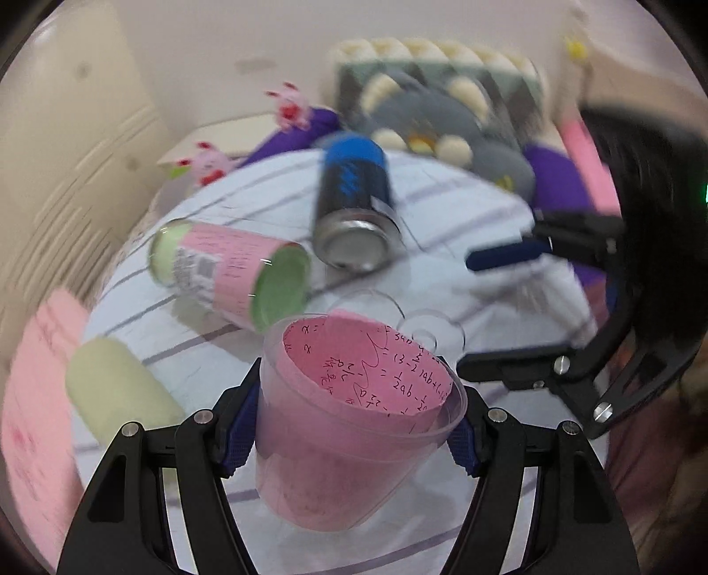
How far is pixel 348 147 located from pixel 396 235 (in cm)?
9.4

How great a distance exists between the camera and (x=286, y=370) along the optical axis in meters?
0.065

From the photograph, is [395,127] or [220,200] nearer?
[220,200]

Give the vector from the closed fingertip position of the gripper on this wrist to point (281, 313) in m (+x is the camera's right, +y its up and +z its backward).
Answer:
(-0.044, 0.020, -0.046)

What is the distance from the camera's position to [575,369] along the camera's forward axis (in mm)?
77

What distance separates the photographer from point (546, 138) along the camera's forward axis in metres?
0.561

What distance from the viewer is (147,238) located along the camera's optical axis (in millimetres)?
304

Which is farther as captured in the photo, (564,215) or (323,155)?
(323,155)

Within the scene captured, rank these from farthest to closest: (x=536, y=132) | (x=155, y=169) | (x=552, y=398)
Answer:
(x=155, y=169) → (x=536, y=132) → (x=552, y=398)

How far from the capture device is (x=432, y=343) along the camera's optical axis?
0.575 feet

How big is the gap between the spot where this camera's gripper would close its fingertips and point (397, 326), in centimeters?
6.6

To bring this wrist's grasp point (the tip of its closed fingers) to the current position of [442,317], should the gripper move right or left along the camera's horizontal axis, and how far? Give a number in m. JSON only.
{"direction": "right", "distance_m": 0.066}

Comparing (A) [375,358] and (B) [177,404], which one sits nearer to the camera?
(A) [375,358]

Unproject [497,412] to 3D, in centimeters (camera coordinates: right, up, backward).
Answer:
(5.0, -4.0, -7.5)

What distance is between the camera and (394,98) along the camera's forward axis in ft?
1.975

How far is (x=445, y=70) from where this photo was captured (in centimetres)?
56.2

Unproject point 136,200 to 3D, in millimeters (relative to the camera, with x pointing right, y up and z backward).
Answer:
(-1443, 621, -1359)

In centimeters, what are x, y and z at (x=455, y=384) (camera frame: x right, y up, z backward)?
(4.0, -3.5, -9.2)

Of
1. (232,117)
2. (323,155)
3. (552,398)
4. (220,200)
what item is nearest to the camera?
(552,398)

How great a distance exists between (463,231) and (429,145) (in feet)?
1.708

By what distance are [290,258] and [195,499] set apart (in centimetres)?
14.9

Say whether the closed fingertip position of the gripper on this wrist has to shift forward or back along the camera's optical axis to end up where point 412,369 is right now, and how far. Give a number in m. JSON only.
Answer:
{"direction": "back", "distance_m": 0.023}

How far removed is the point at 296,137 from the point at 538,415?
2.625 ft

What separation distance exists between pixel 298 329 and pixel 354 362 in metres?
0.028

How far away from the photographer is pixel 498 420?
0.231ft

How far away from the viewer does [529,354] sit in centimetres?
9.4

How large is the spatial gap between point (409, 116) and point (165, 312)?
701 mm
